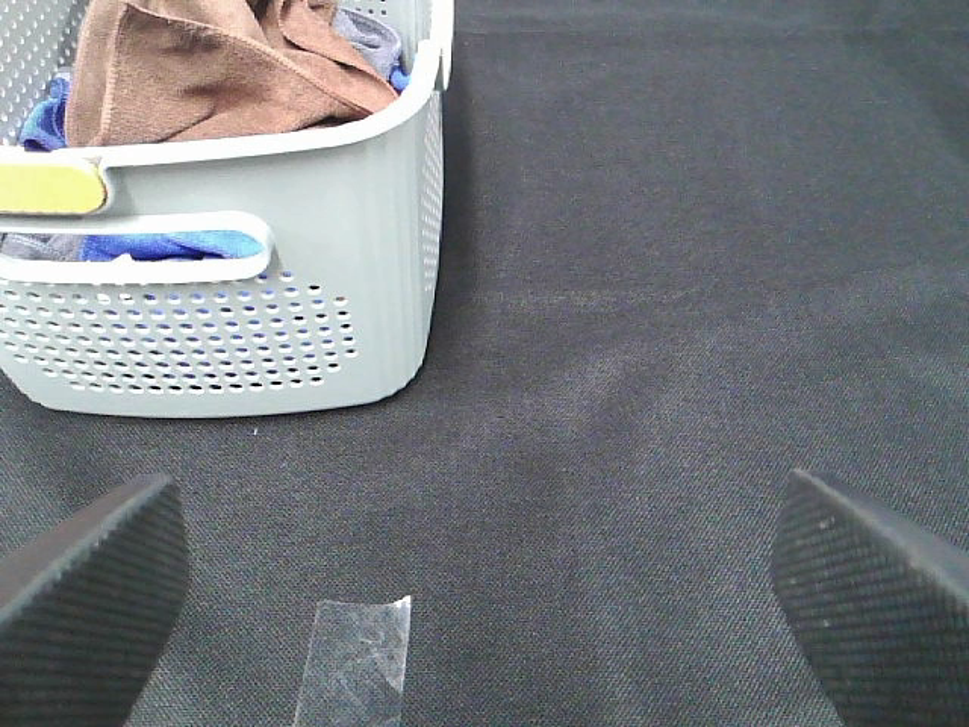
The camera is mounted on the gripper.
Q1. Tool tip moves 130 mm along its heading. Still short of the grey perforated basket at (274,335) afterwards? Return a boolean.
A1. true

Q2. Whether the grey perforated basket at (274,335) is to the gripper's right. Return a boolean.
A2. false

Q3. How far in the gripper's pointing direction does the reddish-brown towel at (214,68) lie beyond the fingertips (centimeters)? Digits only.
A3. 37.1

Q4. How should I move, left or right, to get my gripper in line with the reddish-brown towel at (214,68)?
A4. left

